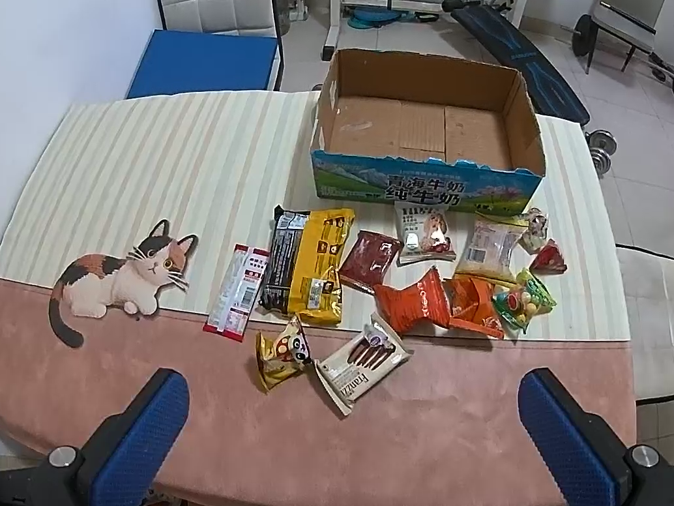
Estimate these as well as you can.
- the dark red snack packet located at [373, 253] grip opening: 6.0 cm
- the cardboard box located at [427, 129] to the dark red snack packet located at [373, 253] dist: 27.6 cm
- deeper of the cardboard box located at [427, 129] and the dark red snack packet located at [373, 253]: the cardboard box
